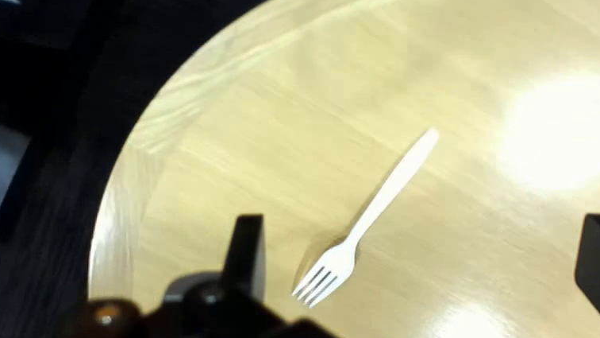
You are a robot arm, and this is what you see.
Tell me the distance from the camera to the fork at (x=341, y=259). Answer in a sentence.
It's about 42.5 cm away.
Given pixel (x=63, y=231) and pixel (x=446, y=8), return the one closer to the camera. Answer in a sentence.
I'd say pixel (x=446, y=8).
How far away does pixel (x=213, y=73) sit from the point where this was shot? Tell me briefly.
Roughly 40.8 cm.
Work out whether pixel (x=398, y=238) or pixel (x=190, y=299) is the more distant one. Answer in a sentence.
Pixel (x=398, y=238) is the farther one.
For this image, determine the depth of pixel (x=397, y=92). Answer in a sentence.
I'd estimate 42.2 cm.
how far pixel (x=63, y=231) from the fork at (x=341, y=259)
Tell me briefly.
66.0 cm or so.
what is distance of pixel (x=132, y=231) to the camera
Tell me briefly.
Roughly 41.6 cm from the viewpoint.
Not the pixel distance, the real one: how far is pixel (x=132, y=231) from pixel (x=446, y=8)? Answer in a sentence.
I get 27.5 cm.
